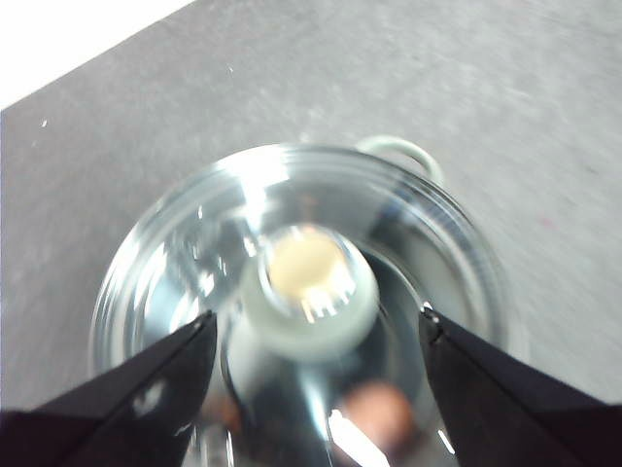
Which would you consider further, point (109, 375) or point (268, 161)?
point (268, 161)

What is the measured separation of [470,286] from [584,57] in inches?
17.10

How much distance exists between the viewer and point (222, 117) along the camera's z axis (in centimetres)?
50.4

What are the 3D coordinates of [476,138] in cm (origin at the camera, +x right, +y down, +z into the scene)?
(17.6, -10.6, 49.1)

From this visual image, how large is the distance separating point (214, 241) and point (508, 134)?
35.9 centimetres

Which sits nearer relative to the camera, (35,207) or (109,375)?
(109,375)

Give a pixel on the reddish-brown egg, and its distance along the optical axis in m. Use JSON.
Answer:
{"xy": [374, 403], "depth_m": 0.303}

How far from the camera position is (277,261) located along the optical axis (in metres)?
0.213

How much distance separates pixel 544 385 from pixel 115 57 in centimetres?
60.2

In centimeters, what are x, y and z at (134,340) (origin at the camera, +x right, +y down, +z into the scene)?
(-10.6, 6.1, 25.6)

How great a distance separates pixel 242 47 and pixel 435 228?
1.274 feet

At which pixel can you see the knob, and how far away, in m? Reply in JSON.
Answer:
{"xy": [309, 286], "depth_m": 0.206}

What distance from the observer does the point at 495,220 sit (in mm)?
444

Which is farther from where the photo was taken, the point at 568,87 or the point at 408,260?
the point at 568,87

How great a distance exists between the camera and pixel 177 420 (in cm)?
10.2

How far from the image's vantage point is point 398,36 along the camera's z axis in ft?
1.870

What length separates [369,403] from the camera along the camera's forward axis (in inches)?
11.98

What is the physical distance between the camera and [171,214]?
287 mm

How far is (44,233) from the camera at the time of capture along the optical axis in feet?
1.430
